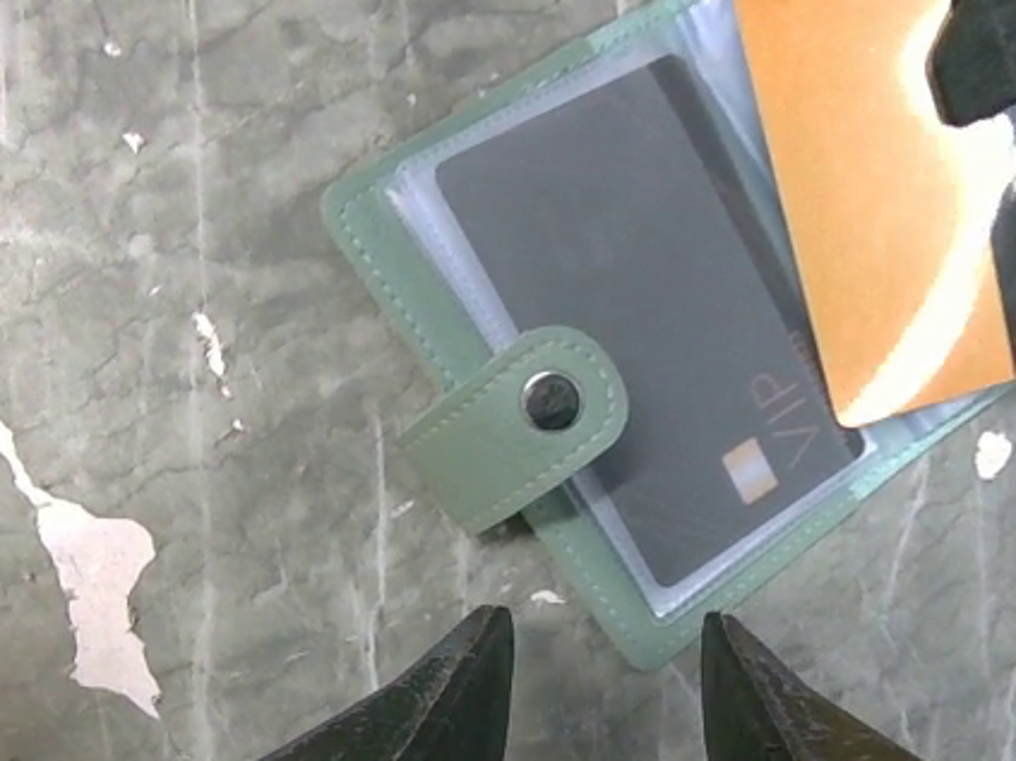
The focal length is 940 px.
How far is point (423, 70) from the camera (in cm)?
16.8
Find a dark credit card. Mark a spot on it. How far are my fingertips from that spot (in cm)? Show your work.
Where the fingertips would meet: pixel (622, 643), depth ≈ 14.9 cm
Dark credit card: pixel (608, 224), depth ≈ 17.2 cm
Forward = object depth − fingertip depth = 17.2 − 14.9 = 2.3 cm
Right of the fingertips ≈ -0.2 cm
Down from the fingertips ≈ -7.4 cm
Distance = √(forward² + right² + down²) = √(2.3² + (-0.2)² + (-7.4)²) = 7.8 cm
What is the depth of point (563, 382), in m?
0.147
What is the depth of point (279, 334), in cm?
16.3
